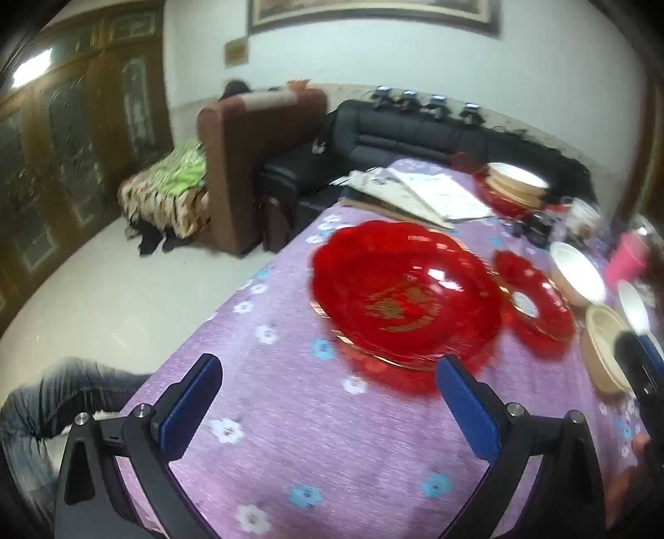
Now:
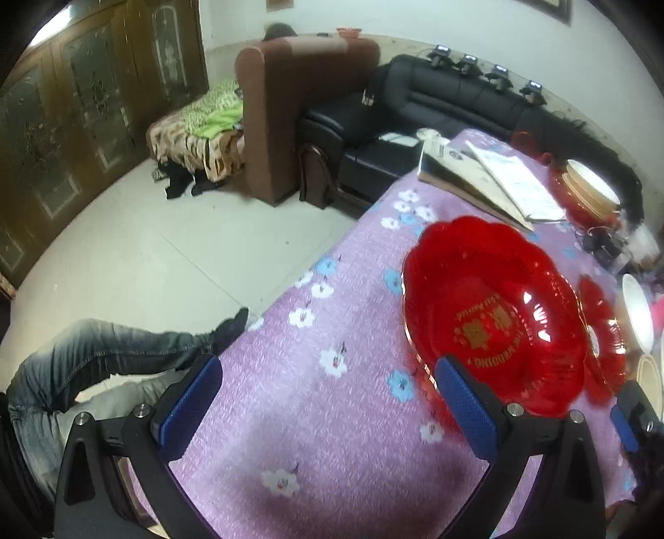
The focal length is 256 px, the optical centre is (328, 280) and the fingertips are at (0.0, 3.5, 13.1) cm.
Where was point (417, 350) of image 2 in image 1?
[332, 322]
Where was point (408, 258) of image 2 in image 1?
[315, 254]
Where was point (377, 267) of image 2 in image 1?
[301, 268]
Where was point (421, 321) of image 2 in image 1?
[333, 301]
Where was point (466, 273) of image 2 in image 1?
[377, 264]
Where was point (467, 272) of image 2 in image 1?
[378, 264]
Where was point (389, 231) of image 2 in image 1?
[312, 244]
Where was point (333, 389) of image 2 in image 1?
[266, 353]
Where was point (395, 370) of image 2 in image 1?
[316, 338]
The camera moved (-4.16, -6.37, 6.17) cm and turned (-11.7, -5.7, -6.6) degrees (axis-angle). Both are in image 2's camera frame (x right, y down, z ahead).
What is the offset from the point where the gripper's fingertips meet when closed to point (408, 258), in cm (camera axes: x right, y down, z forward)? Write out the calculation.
Match in image 1: (315, 254)
Lens distortion: small
Corrected for the turn = (315, 254) rotated by (11.7, 5.7, 6.6) degrees = (347, 199)
Parallax in x = 347 − 408 = -61 px
Pixels from centre = 347 − 328 = 19 px
Depth = (focal length × move right − pixels from centre × move ahead) / parallax = (256 × (-4.16) − 19 × 6.17) / (-61) = (-1064.96 − 117.23) / (-61) = -1182.19 / (-61) = 19.4 cm
Right of the camera ≈ 6.3 cm
Down from the camera ≈ -1.7 cm
From the fingertips = (right, down, depth) − fingertips = (6.3, -1.7, 19.4) − (0.0, 3.5, 13.1) = (6.3, -5.2, 6.3) cm
Between the fingers? no
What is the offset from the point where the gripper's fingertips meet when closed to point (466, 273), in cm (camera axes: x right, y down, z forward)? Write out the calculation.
Match in image 1: (377, 264)
Lens distortion: noticeable, but triangulation still works here
Corrected for the turn = (377, 264) rotated by (11.7, 5.7, 6.6) degrees = (411, 217)
Parallax in y = 217 − 273 = -56 px
Pixels from centre = 217 − 280 = -63 px
Depth = (focal length × move down − pixels from centre × move ahead) / parallax = (256 × (-6.37) − (-63) × 6.17) / (-56) = (-1630.72 − (-388.71)) / (-56) = -1242.01 / (-56) = 22.2 cm
Right of the camera ≈ 13.4 cm
Down from the camera ≈ -0.7 cm
From the fingertips = (right, down, depth) − fingertips = (13.4, -0.7, 22.2) − (0.0, 3.5, 13.1) = (13.4, -4.2, 9.1) cm
Between the fingers? no
